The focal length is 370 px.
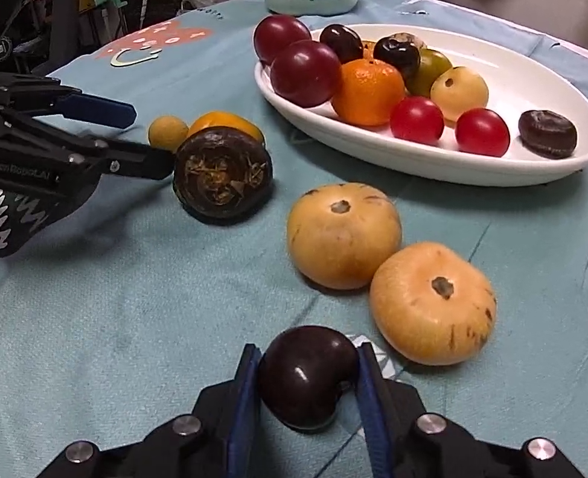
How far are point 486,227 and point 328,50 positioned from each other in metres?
0.12

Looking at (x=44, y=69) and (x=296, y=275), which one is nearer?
(x=296, y=275)

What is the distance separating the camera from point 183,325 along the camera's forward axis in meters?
0.14

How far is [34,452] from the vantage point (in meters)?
0.10

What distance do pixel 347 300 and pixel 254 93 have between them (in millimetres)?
194

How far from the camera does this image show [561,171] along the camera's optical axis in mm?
146

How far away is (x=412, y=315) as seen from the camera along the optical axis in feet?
0.36

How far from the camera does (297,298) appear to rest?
144 millimetres

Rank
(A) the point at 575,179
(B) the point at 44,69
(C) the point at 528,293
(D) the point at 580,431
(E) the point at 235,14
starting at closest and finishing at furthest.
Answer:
(D) the point at 580,431
(C) the point at 528,293
(A) the point at 575,179
(E) the point at 235,14
(B) the point at 44,69

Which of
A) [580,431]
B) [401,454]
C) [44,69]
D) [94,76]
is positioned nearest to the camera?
[401,454]

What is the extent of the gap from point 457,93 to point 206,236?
17.1cm

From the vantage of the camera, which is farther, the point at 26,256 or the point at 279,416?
the point at 26,256

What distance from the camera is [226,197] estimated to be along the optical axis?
16.7 cm

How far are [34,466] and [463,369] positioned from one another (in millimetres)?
167

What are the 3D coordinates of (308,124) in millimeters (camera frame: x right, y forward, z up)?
(7, 182, 58)

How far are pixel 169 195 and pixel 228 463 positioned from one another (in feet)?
0.51

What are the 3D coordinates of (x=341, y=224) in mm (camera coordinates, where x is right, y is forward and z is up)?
(17, 133, 5)

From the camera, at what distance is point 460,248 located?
156 millimetres

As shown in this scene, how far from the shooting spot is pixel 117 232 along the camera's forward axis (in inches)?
6.86

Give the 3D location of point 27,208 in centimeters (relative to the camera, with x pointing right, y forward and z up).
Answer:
(-17.1, 19.2, 2.2)

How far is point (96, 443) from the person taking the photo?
103 mm

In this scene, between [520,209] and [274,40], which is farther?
[274,40]

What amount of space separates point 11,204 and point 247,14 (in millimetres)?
425
